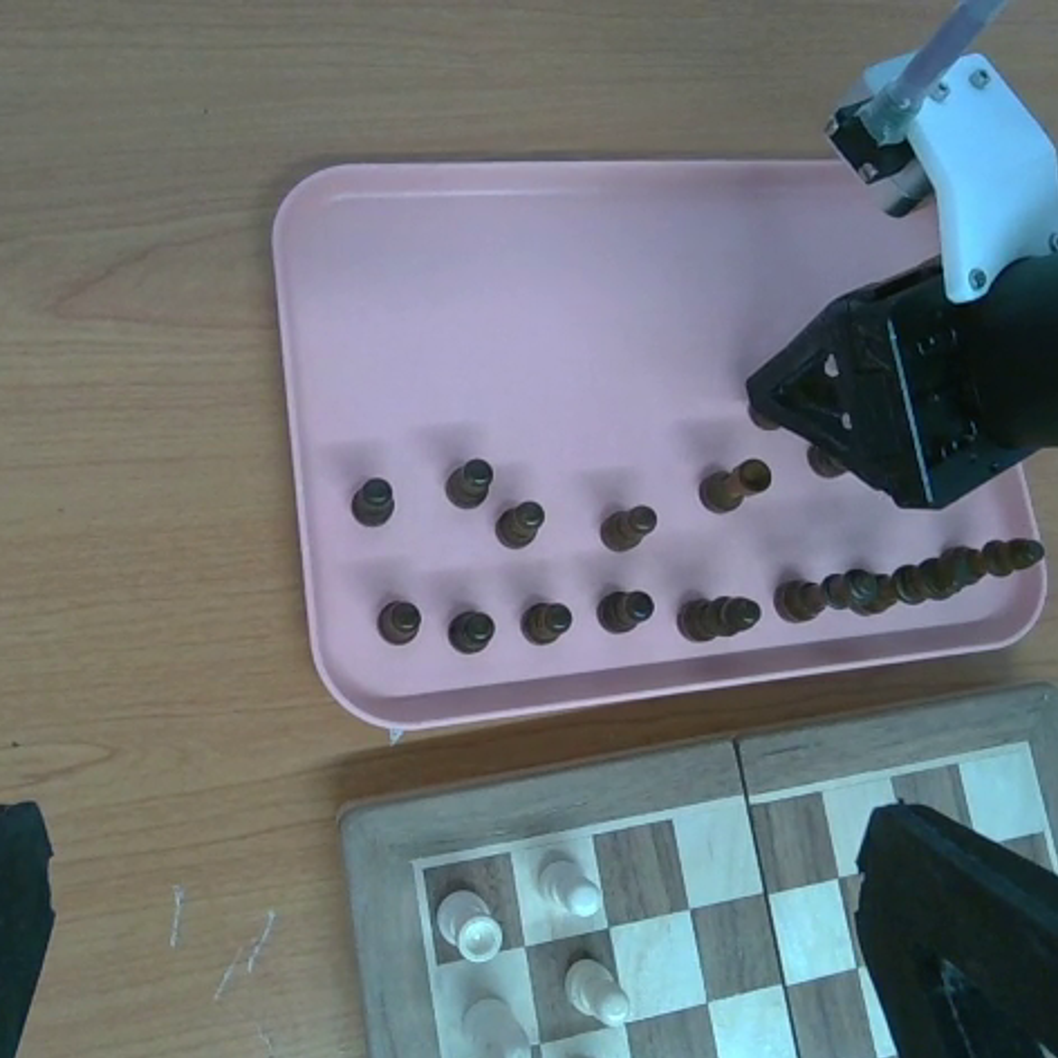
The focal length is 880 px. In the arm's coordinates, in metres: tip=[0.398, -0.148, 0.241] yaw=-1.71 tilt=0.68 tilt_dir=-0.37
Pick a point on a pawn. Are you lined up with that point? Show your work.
Pawn: at (595, 991)
Going straight down, the gripper lands at: (339, 776)
Offset right in the image ≈ 0.081 m
Offset up in the image ≈ -0.065 m
Image right, in the arm's axes = (cos(yaw), sin(yaw)) = (cos(-1.71), sin(-1.71)) = (-0.139, -0.990)
Image up, in the arm's axes = (-sin(yaw), cos(yaw)) = (0.990, -0.139)
Move = offset right * image right + offset up * image up = 0.081 * (-0.139, -0.990) + (-0.065) * (0.990, -0.139) = (-0.076, -0.071) m
Target = tip + move = (0.398, -0.148) + (-0.076, -0.071) = (0.322, -0.219) m
Distance to move = sqrt((-0.076)^2 + (-0.071)^2) = 0.104 m
Lined up (within 0.02 m)? 0.104 >= 0.02, so no
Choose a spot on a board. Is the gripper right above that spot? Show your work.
Board: at (718, 846)
Going straight down, the gripper lands at: (339, 776)
Offset right in the image ≈ 0.132 m
Offset up in the image ≈ -0.024 m
Image right, in the arm's axes = (cos(yaw), sin(yaw)) = (cos(-1.71), sin(-1.71)) = (-0.139, -0.990)
Image up, in the arm's axes = (-sin(yaw), cos(yaw)) = (0.990, -0.139)
Move = offset right * image right + offset up * image up = 0.132 * (-0.139, -0.990) + (-0.024) * (0.990, -0.139) = (-0.042, -0.127) m
Target = tip + move = (0.398, -0.148) + (-0.042, -0.127) = (0.356, -0.275) m
Distance to move = sqrt((-0.042)^2 + (-0.127)^2) = 0.134 m
Lined up (within 0.02 m)? 0.134 >= 0.02, so no
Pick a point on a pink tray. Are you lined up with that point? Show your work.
Pink tray: at (559, 323)
Going straight down, the gripper lands at: (339, 776)
Offset right in the image ≈ 0.084 m
Offset up in the image ≈ 0.179 m
Image right, in the arm's axes = (cos(yaw), sin(yaw)) = (cos(-1.71), sin(-1.71)) = (-0.139, -0.990)
Image up, in the arm's axes = (-sin(yaw), cos(yaw)) = (0.990, -0.139)
Move = offset right * image right + offset up * image up = 0.084 * (-0.139, -0.990) + 0.179 * (0.990, -0.139) = (0.166, -0.108) m
Target = tip + move = (0.398, -0.148) + (0.166, -0.108) = (0.564, -0.256) m
Distance to move = sqrt(0.166^2 + (-0.108)^2) = 0.198 m
Lined up (within 0.02 m)? 0.198 >= 0.02, so no
